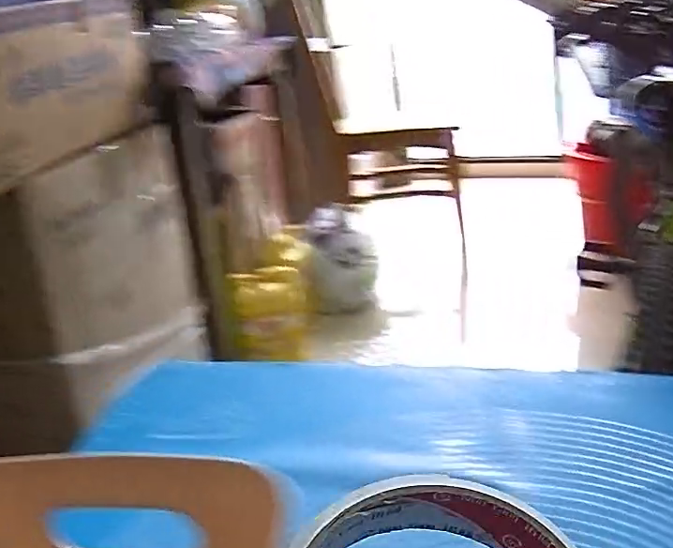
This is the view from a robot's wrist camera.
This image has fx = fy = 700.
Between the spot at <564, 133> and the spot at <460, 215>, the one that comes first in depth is the spot at <460, 215>.
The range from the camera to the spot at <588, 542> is 0.4 meters.
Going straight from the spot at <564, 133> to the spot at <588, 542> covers 2.9 meters.
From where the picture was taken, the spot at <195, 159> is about 1.3 meters away.
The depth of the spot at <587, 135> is 2.1 meters.
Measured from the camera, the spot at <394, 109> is 3.1 meters away.
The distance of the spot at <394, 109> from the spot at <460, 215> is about 1.3 meters.
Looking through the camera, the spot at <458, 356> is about 1.6 meters away.
